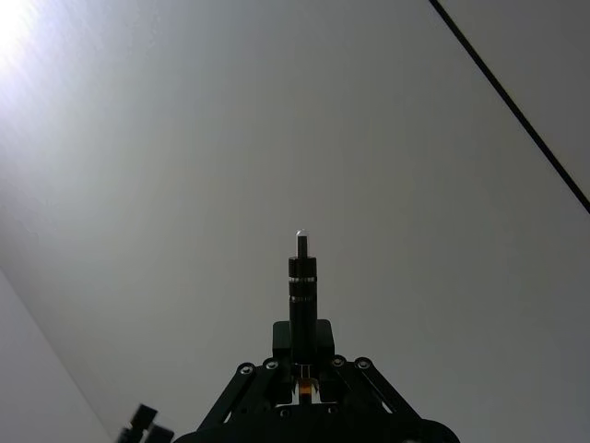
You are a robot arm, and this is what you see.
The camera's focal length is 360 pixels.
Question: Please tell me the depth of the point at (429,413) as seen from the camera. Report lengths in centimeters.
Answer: 38.1

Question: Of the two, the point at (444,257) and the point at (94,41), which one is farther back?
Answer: point at (94,41)

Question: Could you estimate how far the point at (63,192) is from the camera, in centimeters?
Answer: 61.3

